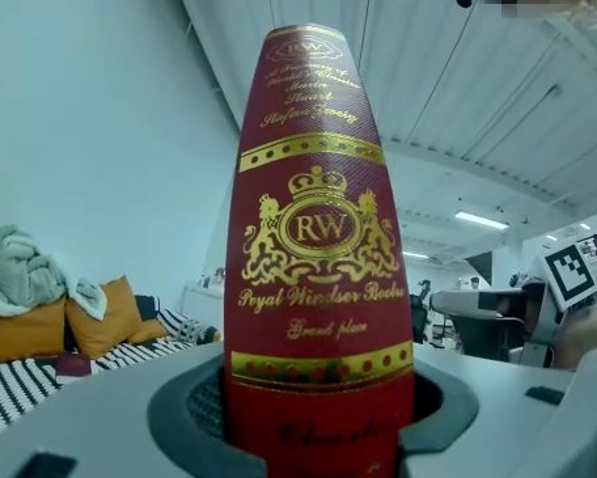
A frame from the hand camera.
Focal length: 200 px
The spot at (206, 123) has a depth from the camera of 1853 millimeters.
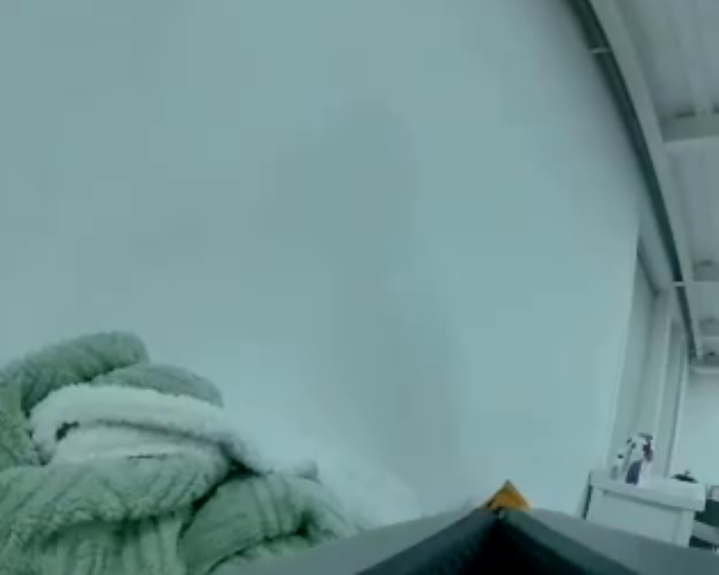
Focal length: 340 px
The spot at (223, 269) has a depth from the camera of 489 millimeters.
